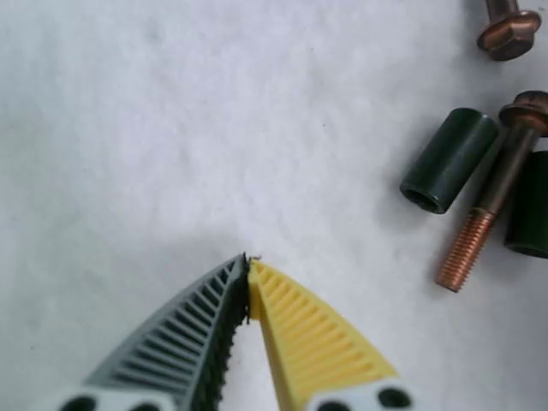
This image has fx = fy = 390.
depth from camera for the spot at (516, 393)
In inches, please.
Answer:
5.2 in
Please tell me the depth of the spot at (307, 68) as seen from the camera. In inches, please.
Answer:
6.0 in
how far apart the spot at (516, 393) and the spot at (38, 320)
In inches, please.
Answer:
6.8 in
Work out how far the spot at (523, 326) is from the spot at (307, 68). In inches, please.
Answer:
4.9 in
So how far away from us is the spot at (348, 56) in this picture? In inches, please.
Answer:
6.0 in
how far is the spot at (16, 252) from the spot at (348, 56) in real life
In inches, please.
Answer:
5.8 in
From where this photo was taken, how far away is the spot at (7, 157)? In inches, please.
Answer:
6.0 in
